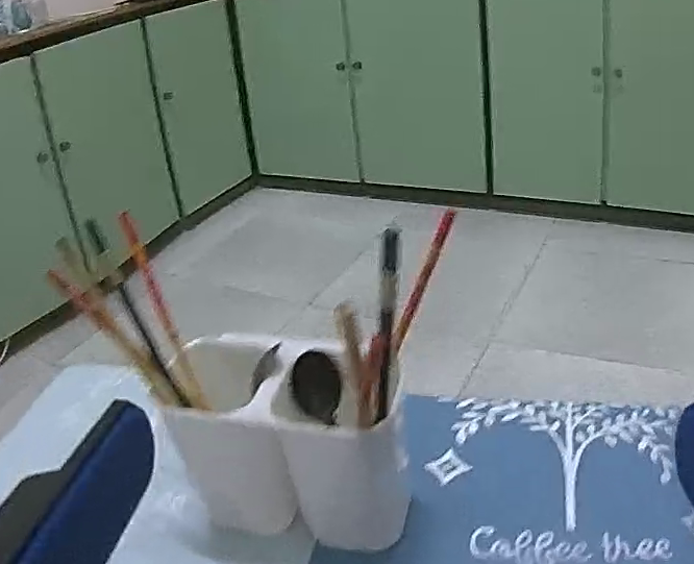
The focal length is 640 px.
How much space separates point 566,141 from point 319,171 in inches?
36.06

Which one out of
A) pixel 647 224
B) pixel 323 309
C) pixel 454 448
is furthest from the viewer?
pixel 647 224

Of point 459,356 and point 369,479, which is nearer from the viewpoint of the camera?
point 369,479

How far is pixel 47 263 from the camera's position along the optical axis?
5.429ft

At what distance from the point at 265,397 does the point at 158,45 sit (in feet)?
5.956

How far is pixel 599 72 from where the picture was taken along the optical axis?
163.8 cm

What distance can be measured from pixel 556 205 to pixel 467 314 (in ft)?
1.990

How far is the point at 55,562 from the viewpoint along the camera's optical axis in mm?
82

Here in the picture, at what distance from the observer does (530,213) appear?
1984 mm

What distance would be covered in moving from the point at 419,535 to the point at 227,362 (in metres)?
0.174

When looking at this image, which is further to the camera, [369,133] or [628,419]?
[369,133]

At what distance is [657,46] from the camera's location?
1.515 meters

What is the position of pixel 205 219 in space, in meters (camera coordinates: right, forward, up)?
(-0.512, 2.269, 0.220)

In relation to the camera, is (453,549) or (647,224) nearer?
(453,549)

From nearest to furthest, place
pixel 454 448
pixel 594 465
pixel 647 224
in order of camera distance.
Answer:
pixel 594 465 < pixel 454 448 < pixel 647 224

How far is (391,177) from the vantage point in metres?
2.181

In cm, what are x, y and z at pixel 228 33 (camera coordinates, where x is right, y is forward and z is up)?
(-44.4, 217.1, 88.6)

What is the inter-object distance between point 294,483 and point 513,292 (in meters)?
1.302

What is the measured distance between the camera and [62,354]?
160.3 cm

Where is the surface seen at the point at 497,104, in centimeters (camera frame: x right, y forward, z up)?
(45.2, 184.8, 53.6)

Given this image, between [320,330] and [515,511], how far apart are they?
1.169m

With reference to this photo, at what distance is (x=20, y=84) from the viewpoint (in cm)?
146.2

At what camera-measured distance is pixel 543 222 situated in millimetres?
1923
